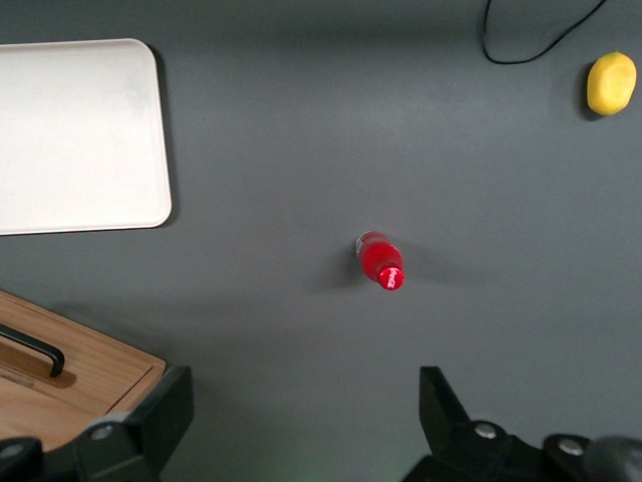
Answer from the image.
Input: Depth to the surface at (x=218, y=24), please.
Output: 55.9 centimeters
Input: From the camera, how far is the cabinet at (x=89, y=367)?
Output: 55.2 centimeters
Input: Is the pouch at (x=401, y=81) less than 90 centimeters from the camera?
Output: not visible
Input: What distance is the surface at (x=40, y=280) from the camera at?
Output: 61.3 centimeters
